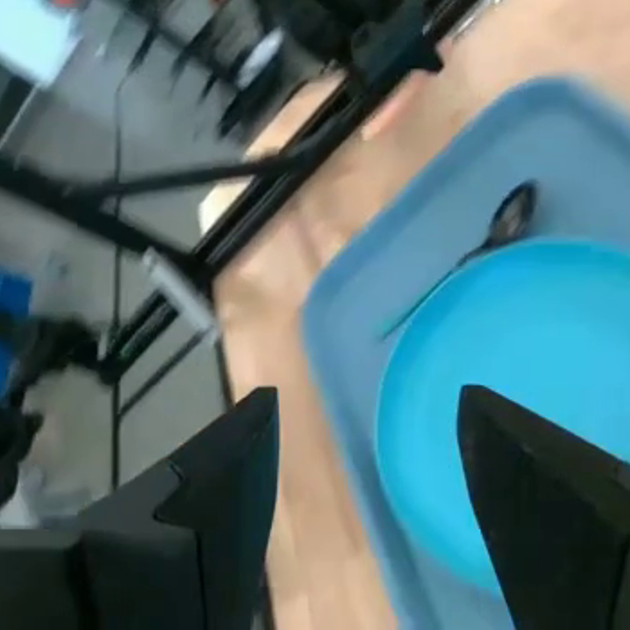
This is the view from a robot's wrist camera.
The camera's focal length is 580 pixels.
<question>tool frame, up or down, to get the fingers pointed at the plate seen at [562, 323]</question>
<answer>down</answer>
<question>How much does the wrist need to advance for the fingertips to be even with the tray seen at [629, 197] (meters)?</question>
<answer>0.339</answer>
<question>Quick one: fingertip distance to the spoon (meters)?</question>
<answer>0.412</answer>
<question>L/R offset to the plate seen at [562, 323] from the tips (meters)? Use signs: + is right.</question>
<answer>0.175</answer>
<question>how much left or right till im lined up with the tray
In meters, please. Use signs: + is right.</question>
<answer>0.228</answer>
